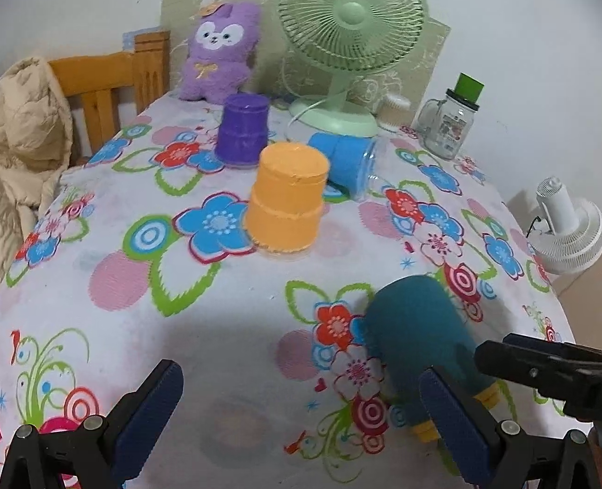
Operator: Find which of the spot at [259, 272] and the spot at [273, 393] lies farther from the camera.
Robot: spot at [259, 272]
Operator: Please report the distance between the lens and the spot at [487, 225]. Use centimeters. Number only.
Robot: 38.1
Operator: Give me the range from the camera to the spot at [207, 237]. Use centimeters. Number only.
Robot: 24.6
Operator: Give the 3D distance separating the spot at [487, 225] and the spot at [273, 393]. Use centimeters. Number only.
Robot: 40.0
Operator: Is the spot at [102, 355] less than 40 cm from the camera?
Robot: yes
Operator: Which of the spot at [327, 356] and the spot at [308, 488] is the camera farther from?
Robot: spot at [327, 356]
